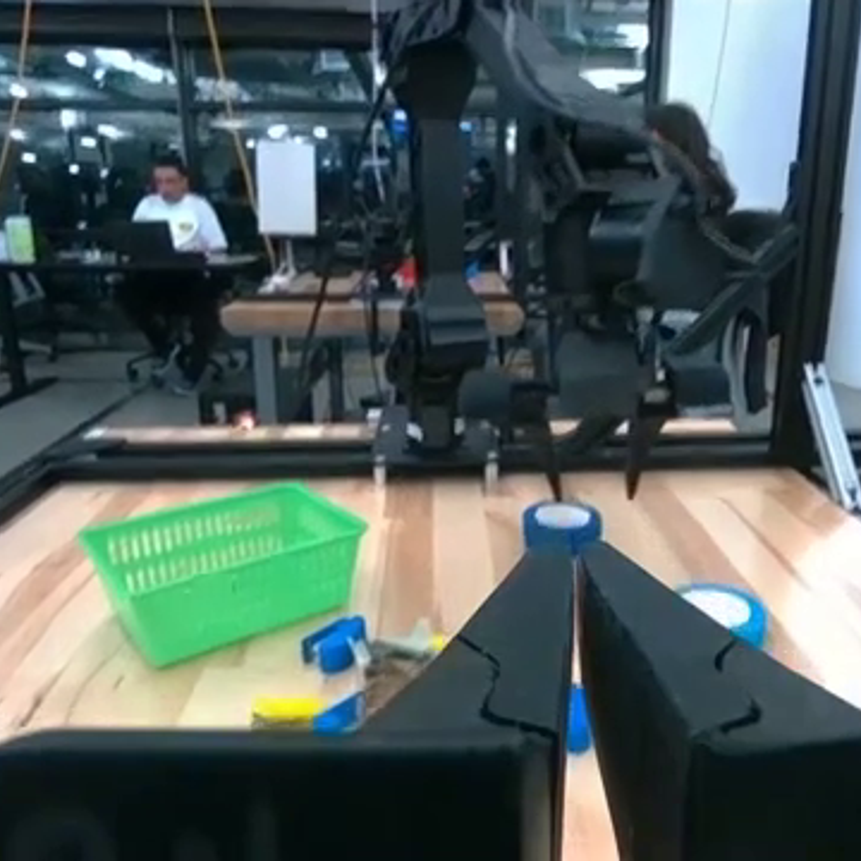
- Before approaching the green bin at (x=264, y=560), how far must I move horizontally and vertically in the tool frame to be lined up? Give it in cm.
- 15.3 centimetres left, 16.9 centimetres down.
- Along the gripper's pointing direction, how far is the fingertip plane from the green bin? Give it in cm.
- 30.8 centimetres.
